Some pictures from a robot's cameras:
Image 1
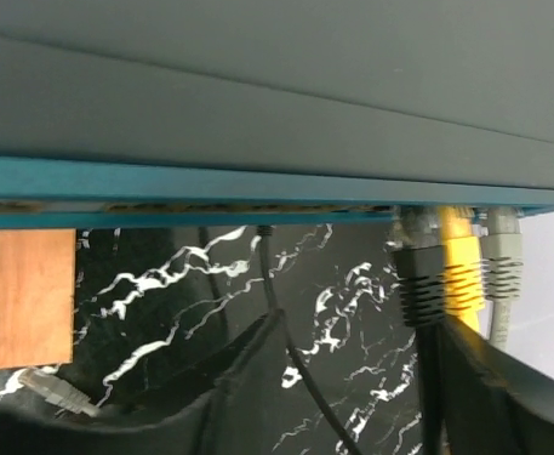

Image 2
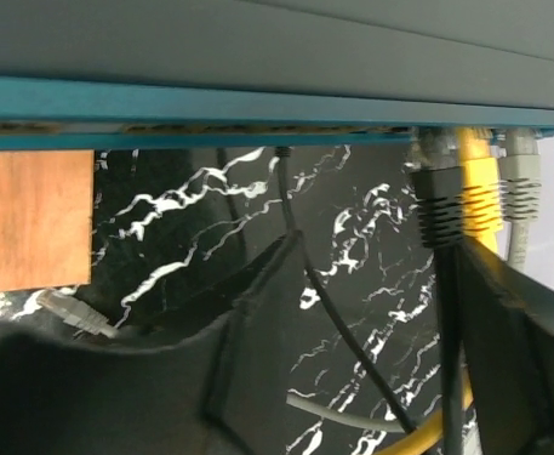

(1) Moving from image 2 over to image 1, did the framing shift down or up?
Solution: up
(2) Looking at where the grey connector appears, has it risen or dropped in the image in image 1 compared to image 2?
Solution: dropped
